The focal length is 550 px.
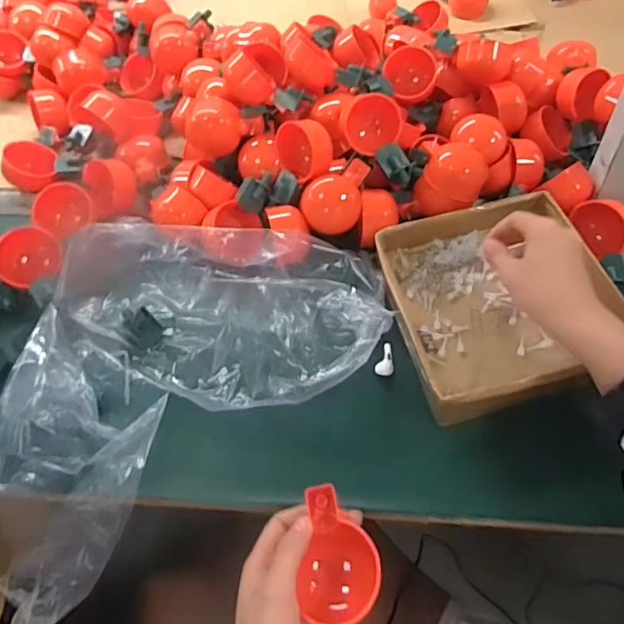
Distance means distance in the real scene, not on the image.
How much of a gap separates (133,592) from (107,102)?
0.591m

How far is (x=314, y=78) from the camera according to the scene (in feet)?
1.911

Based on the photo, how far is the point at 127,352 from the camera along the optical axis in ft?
1.793

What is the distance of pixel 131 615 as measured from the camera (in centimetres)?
71.3

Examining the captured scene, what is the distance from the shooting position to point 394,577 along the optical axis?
2.054 ft

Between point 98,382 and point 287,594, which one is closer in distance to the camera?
point 287,594

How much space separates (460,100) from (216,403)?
1.467ft

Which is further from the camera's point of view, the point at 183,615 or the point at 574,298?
the point at 183,615

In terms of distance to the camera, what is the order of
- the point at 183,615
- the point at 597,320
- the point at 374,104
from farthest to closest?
the point at 183,615, the point at 374,104, the point at 597,320

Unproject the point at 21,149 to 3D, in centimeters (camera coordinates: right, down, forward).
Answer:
(-35.4, -20.3, 65.8)

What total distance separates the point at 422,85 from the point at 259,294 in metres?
0.313

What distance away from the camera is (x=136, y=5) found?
72.7cm

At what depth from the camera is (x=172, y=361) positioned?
542 millimetres

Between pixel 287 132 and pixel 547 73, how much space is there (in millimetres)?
341

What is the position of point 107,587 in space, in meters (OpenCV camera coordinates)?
(-0.239, 0.315, 0.713)

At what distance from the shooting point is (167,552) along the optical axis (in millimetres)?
754

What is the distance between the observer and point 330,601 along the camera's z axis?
40.4 cm

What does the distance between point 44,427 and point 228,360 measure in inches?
6.21

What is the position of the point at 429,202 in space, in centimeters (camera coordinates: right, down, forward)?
(12.6, -12.0, 56.5)

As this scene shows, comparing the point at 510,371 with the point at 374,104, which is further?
the point at 374,104

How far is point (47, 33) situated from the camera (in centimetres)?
74.0

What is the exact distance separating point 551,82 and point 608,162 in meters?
0.151

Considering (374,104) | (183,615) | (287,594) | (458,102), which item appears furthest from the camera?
(183,615)
